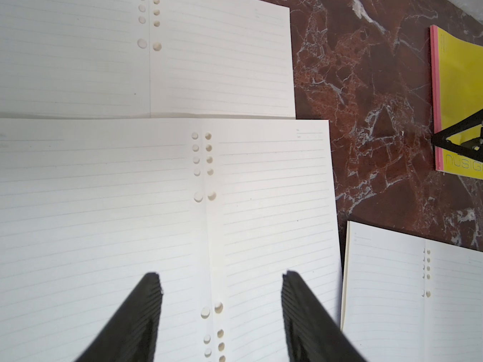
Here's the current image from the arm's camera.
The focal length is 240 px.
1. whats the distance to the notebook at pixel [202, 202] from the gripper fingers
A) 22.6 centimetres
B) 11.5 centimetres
B
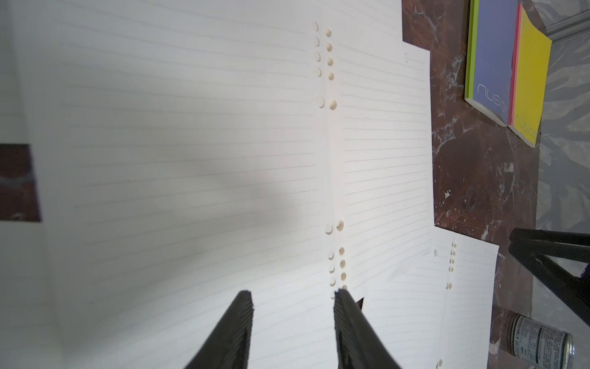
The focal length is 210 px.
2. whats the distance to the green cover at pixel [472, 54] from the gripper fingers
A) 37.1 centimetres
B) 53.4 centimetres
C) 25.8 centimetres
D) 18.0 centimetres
A
